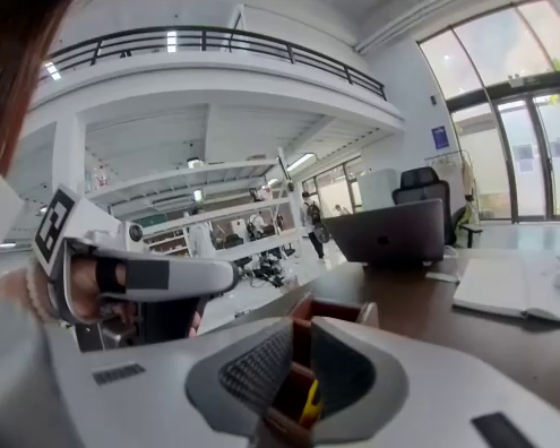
The box at (x=332, y=310) has a depth from the camera of 20 cm.
Going straight from the box at (x=332, y=310) to point (x=230, y=114) covers 273 cm.
A straight line from point (x=231, y=117) to point (x=361, y=97) would be 202 cm long.
Of point (x=269, y=118) and point (x=375, y=139), the one farther from the camera is point (x=375, y=139).
As for point (x=445, y=326) and point (x=231, y=117), the farther away is point (x=231, y=117).
Straight-line distance, point (x=303, y=157) to point (x=269, y=118): 149 cm.
